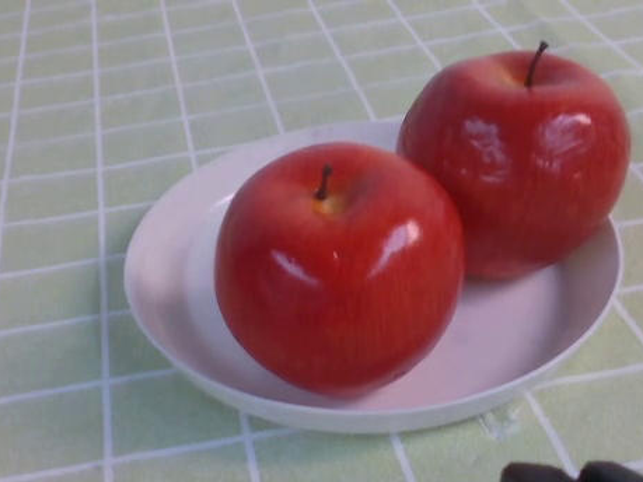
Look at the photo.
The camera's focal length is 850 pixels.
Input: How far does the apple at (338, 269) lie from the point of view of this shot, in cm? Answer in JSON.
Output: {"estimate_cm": 24}
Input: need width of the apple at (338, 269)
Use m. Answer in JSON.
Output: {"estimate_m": 0.08}
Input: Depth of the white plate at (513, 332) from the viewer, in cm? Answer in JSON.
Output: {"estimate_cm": 31}
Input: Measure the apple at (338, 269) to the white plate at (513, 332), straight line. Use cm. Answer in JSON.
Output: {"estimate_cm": 10}
